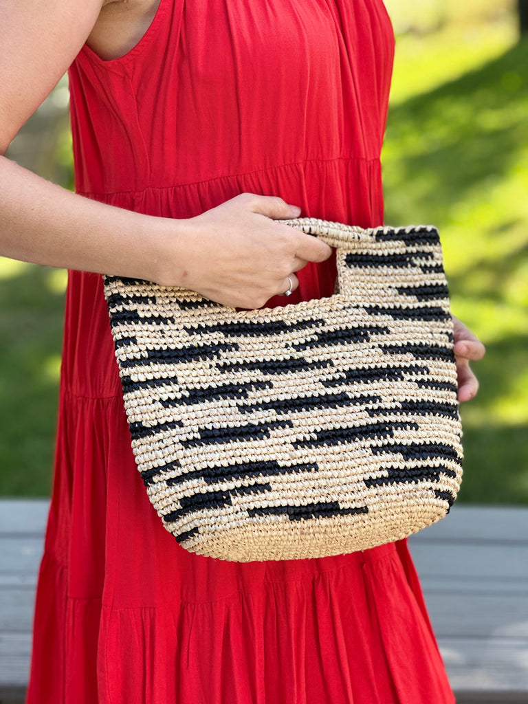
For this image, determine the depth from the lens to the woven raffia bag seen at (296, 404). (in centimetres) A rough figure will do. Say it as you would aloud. one hundred thirteen centimetres
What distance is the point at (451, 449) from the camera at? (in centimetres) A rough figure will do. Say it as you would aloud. one hundred seventeen centimetres
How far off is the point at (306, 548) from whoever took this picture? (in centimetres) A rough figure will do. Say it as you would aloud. one hundred thirteen centimetres
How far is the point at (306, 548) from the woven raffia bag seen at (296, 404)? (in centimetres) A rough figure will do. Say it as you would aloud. thirteen centimetres
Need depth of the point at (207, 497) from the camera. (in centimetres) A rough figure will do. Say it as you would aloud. one hundred nine centimetres
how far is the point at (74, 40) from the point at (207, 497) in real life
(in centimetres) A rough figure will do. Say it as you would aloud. forty centimetres
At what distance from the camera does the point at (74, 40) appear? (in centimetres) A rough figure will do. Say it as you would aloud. one hundred five centimetres
